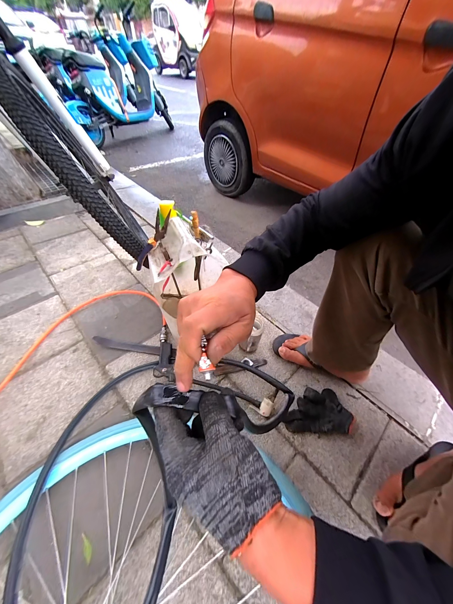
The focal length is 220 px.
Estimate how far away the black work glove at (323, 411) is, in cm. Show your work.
Edge pixels: (283, 420), (354, 420)
Actual size across the line of sight: about 18.6 cm
Apparent size = 354 - 283 = 71 px
Depth = focal length * actual size / apparent size = 220 * 18.6 / 71 = 57.6 cm
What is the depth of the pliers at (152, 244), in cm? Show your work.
Edge pixels: (159, 211), (136, 268)
Actual size across the line of sight: about 15.8 cm
Apparent size = sqrt((159 - 136)^2 + (268 - 211)^2) = 61 px
Depth = focal length * actual size / apparent size = 220 * 15.8 / 61 = 57.0 cm
